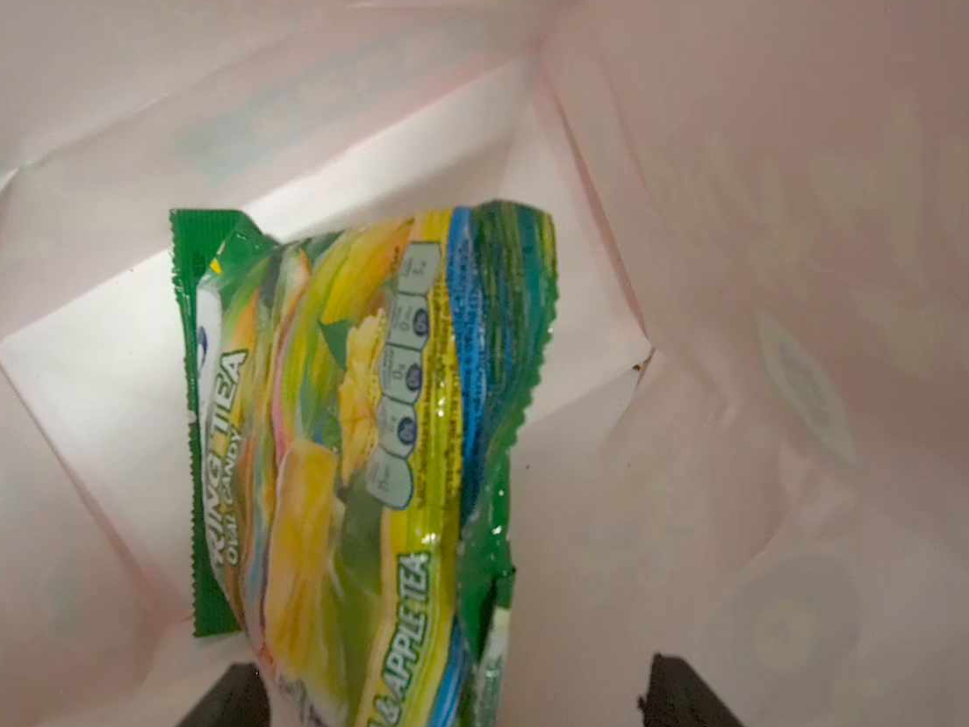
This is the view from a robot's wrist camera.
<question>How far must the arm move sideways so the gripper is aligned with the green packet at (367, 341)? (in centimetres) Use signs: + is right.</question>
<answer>-1.9</answer>
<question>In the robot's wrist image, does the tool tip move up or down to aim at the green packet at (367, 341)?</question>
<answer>up</answer>
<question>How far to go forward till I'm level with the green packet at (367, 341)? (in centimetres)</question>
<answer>4.4</answer>
